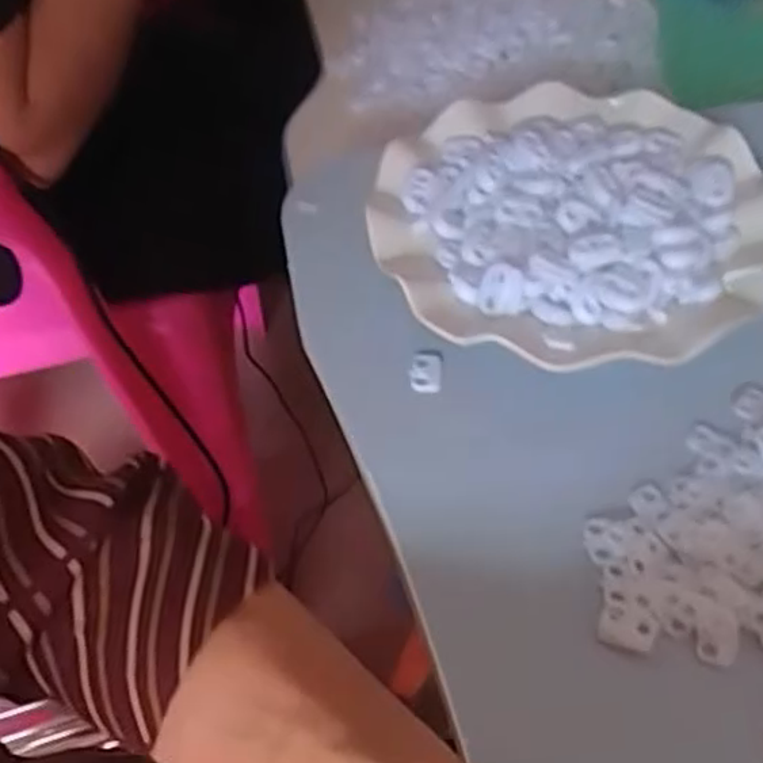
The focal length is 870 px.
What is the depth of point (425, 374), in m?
0.348
